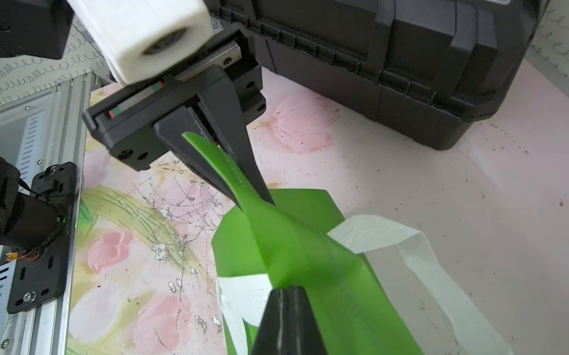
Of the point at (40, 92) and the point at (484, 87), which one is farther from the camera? point at (40, 92)
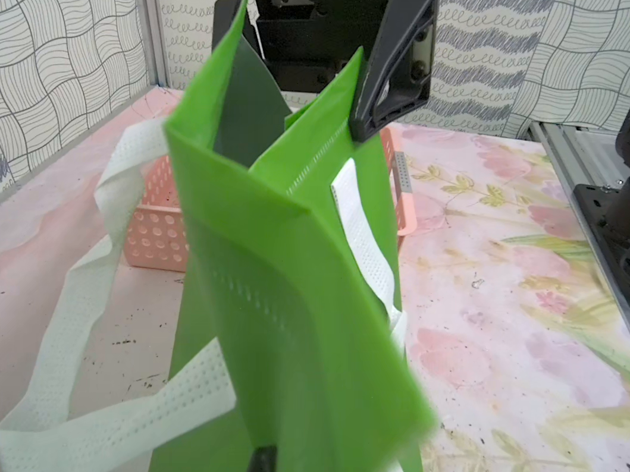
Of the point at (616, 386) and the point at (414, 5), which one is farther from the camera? point at (616, 386)
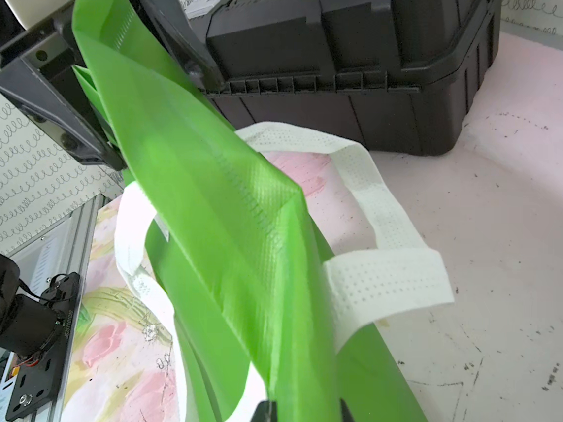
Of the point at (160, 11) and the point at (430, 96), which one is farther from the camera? point at (430, 96)
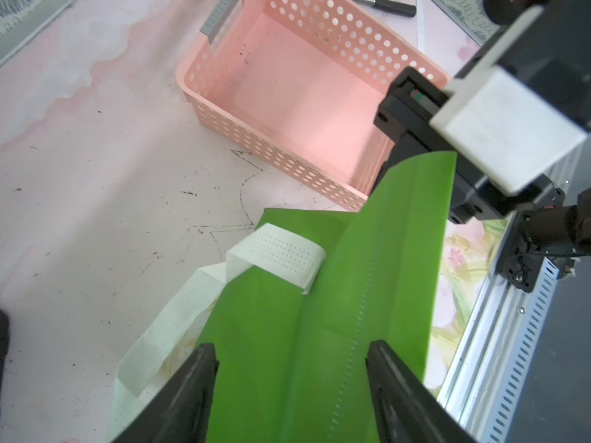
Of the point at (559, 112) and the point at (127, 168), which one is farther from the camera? point at (127, 168)
